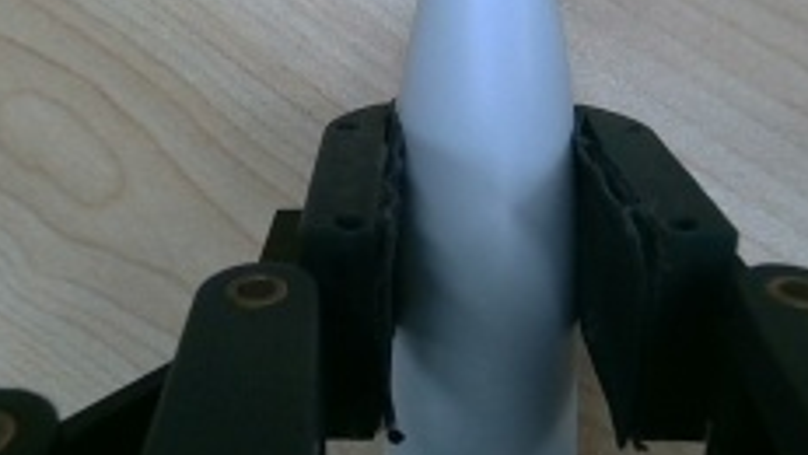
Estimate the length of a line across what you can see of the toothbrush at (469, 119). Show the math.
Actual span ≈ 2.1 cm
Edge pixels: (400, 119), (571, 119)
Span in the image = 571 − 400 = 171 px
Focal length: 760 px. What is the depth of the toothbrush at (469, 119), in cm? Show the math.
Depth = focal length × actual span ÷ span in the image = 760 × 2.1 ÷ 171 = 9.3 cm
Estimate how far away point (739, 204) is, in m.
0.114
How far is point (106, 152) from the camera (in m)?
0.120
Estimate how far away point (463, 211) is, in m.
0.088
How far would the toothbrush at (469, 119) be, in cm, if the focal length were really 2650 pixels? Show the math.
Depth = focal length × actual span ÷ span in the image = 2650 × 2.1 ÷ 171 = 32.5 cm
